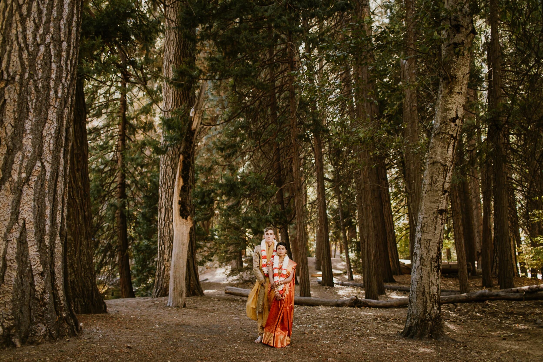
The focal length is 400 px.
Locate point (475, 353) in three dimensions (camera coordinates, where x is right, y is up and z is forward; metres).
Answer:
(3.17, -2.68, 6.16)

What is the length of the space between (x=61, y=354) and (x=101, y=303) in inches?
154

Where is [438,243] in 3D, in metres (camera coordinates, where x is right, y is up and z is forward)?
(2.81, -1.05, 6.68)

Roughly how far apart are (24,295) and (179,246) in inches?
201

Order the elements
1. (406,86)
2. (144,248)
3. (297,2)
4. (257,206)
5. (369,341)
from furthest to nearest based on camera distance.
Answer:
(144,248)
(257,206)
(297,2)
(406,86)
(369,341)

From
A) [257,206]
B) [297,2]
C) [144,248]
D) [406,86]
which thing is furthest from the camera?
[144,248]

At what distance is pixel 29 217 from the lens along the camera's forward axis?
4.72 metres

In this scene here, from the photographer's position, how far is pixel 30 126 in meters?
4.79

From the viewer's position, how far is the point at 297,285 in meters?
15.9

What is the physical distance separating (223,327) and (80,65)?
6.15 m

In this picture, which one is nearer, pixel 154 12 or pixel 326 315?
pixel 326 315

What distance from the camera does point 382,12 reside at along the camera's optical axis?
17500 millimetres

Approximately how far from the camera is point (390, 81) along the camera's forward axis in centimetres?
957

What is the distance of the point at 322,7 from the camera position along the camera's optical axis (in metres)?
11.1

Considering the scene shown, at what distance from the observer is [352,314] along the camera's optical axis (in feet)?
32.1

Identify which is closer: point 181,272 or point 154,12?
point 181,272

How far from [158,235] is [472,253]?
13.7 metres

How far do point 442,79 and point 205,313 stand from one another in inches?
283

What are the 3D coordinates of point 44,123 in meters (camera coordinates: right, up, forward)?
(-2.81, 0.72, 4.91)

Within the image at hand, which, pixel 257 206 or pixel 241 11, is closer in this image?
pixel 241 11

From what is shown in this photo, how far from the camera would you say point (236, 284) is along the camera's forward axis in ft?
56.0

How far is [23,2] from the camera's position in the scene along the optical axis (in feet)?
16.1

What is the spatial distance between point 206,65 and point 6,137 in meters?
13.5
